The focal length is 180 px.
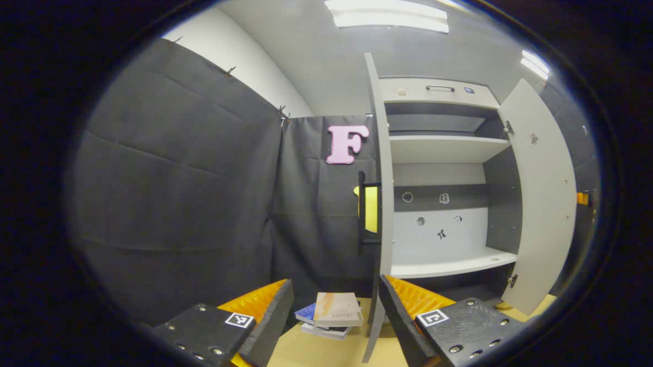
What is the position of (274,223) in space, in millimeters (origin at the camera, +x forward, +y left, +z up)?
(1105, 347, -296)

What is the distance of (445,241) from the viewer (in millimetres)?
553

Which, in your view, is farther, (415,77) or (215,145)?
(215,145)

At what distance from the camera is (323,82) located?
2451mm

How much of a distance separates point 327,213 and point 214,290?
2.788 ft

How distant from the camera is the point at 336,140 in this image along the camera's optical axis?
1318mm

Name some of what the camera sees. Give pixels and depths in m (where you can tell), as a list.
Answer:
- open cabinet (445,149): 0.505 m
- table (308,354)

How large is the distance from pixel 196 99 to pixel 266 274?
1222 mm

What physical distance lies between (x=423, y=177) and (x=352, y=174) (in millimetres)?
582

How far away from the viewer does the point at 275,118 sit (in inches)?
52.53

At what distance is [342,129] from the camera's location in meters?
1.345

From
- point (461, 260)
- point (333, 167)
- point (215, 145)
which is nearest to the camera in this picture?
point (461, 260)

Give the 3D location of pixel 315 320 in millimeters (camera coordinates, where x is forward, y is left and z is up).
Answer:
(460, 46, -570)

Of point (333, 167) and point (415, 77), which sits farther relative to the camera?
point (333, 167)

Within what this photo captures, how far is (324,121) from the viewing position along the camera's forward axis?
140.2 centimetres

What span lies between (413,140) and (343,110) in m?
3.118

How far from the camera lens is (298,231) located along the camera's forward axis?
1075 millimetres

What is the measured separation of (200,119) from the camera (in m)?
0.660
